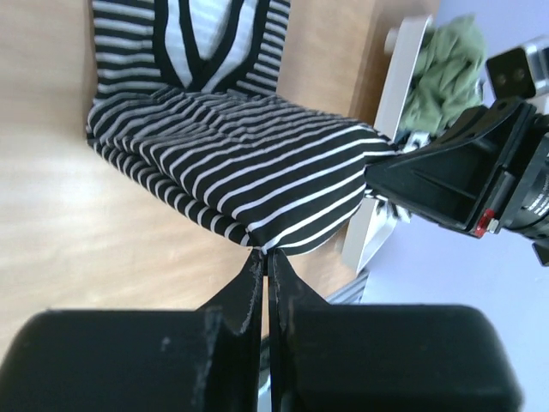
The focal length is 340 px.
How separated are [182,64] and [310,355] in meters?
0.269

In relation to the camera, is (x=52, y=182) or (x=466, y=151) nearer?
(x=52, y=182)

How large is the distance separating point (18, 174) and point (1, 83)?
0.052m

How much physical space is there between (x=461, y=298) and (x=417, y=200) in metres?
0.582

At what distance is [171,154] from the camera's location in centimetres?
17.9

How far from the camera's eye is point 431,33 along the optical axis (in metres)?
0.459

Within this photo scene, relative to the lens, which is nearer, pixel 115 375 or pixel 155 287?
pixel 115 375

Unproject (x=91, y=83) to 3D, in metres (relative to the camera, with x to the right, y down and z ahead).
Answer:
(-0.119, -0.080, 0.216)

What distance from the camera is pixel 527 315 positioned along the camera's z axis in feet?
2.088

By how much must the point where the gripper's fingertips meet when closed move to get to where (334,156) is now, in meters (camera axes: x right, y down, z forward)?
(0.040, -0.050, 0.060)

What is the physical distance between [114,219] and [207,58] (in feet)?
0.489

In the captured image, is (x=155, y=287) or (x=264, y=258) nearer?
(x=264, y=258)

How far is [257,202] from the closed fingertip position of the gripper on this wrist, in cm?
2.2

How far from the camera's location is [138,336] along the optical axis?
3.2 cm

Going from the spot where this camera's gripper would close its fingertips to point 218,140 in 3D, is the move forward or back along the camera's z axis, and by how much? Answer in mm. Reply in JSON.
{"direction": "forward", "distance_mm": 45}

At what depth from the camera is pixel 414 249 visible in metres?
0.755

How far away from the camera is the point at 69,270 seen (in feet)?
0.810

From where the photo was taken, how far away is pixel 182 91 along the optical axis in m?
0.257

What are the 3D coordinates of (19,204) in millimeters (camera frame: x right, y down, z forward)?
(-160, -2, 208)

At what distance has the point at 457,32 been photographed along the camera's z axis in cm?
44.2

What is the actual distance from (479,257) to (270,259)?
0.698m

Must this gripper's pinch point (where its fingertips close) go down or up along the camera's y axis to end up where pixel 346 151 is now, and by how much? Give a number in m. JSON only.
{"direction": "up", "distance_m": 0.055}

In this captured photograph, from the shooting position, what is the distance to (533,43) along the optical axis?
253mm

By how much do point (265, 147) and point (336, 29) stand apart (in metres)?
0.281

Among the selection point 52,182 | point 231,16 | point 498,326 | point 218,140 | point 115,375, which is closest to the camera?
point 115,375

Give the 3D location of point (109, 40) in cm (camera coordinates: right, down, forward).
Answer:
(-10.6, -10.6, 21.2)

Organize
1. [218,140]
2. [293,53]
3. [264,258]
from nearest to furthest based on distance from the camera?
[264,258], [218,140], [293,53]
